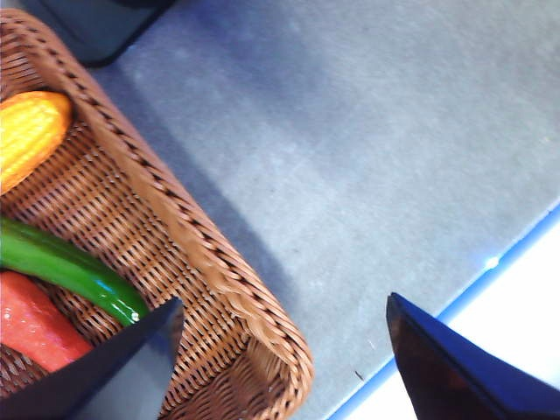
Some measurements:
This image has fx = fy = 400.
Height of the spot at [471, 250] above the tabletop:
0.0 cm
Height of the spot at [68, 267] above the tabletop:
4.5 cm
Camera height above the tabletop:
28.6 cm
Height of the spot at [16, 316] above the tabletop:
4.5 cm
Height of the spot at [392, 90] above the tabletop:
0.0 cm
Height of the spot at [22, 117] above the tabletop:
4.6 cm
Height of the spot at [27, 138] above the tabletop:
4.5 cm
